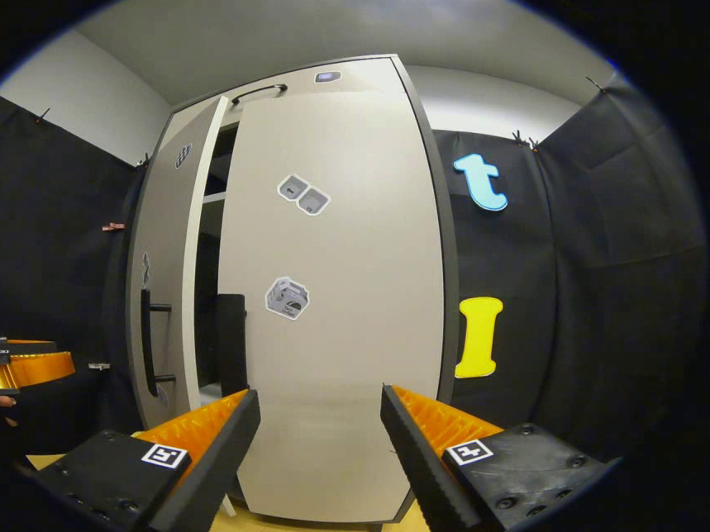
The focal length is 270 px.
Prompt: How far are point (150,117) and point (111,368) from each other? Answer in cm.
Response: 171.2

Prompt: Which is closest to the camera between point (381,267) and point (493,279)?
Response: point (381,267)

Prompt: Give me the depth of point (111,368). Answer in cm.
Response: 62.4

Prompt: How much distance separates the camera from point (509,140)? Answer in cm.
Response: 95.6

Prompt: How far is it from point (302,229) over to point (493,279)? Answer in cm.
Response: 79.5

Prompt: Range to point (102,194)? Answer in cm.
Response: 68.1

